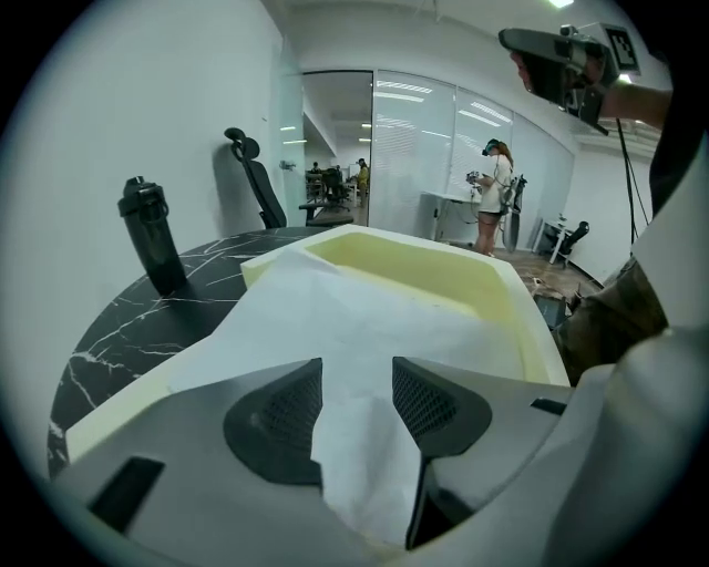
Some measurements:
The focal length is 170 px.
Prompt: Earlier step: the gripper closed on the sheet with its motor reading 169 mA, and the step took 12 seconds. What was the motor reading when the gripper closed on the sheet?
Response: The motor reading was 169 mA.

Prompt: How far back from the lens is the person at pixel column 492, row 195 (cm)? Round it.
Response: about 136 centimetres

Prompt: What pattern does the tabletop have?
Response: The tabletop is black with thin white veins, like marble.

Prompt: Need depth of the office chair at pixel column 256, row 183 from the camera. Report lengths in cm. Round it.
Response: about 66 centimetres

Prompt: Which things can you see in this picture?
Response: There is a black bottle, a white sheet, a pale yellow tray, a table, office chairs, people and a gripper.

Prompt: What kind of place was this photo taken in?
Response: It was taken in an office with white walls and glass partitions.

